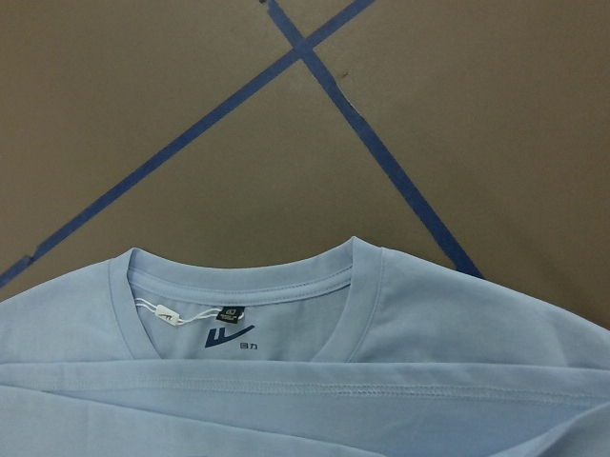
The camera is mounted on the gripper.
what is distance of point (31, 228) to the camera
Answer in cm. 34.9 cm
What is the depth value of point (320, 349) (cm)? 27.1 cm
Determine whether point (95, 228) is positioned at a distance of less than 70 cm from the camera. yes
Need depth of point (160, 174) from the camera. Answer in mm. 327 mm
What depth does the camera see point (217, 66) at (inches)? 13.1 in
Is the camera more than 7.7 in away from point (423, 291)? yes
